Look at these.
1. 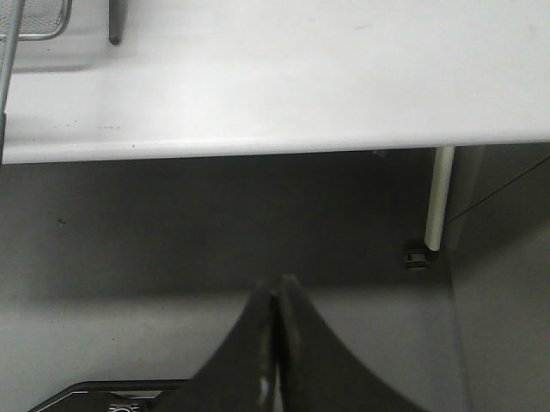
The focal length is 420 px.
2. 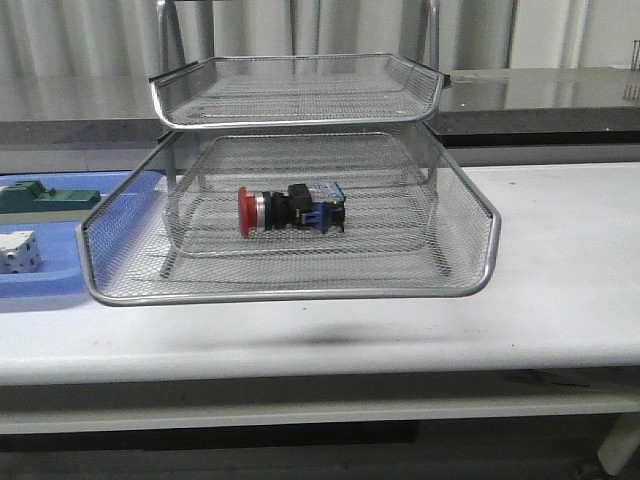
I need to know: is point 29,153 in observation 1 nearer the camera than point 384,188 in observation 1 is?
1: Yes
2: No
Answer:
1
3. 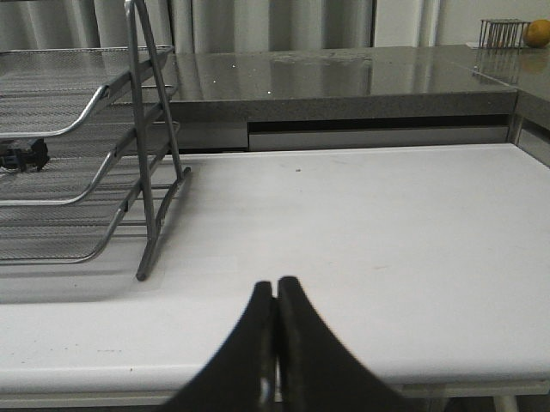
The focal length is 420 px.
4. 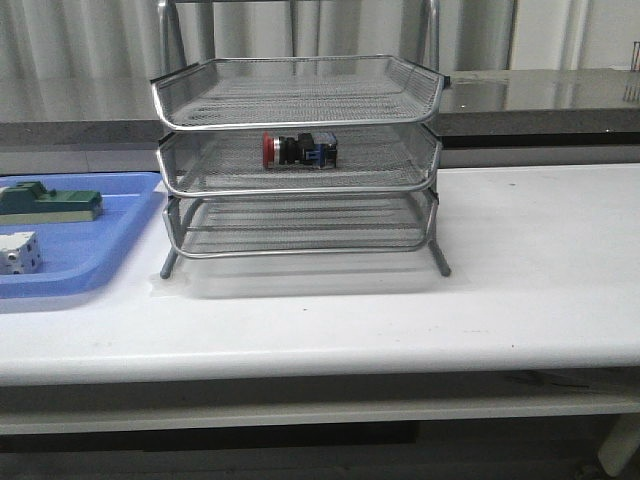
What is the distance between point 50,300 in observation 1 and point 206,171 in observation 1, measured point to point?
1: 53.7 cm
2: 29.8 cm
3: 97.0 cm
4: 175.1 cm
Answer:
1
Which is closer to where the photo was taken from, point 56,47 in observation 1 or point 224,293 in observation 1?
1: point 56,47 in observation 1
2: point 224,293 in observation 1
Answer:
1
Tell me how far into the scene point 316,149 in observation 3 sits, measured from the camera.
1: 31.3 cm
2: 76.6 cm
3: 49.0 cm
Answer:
2
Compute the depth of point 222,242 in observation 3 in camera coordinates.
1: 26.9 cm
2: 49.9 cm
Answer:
2
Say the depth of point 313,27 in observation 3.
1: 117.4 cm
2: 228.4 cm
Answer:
1
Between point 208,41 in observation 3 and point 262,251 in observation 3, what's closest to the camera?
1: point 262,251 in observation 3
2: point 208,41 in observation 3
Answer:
1
